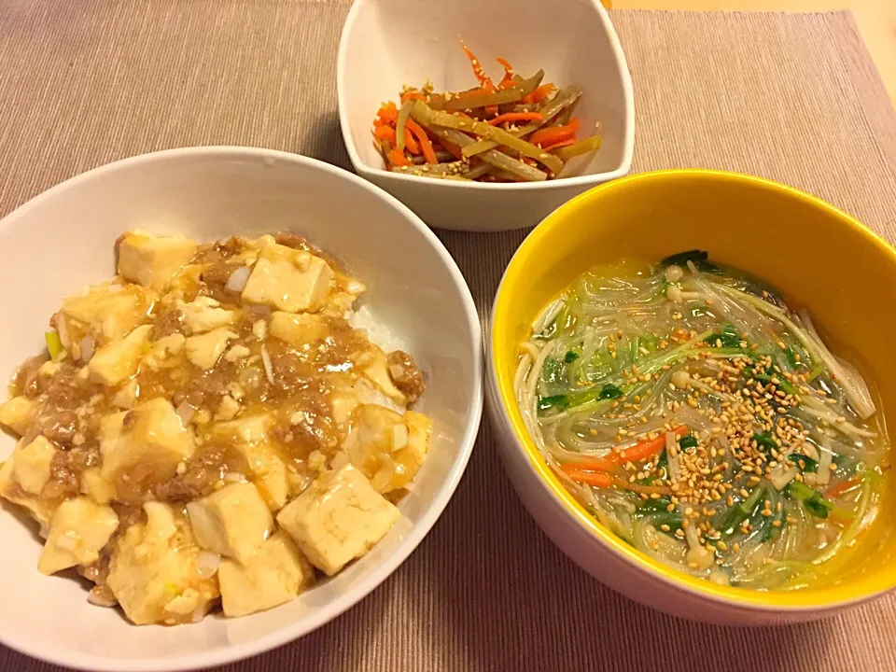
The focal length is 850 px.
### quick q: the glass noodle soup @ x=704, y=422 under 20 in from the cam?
Yes

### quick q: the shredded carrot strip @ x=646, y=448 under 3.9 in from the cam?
No

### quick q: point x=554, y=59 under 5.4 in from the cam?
No

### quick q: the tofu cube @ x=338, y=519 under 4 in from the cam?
No

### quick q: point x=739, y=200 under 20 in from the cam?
Yes

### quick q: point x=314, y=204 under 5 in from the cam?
No

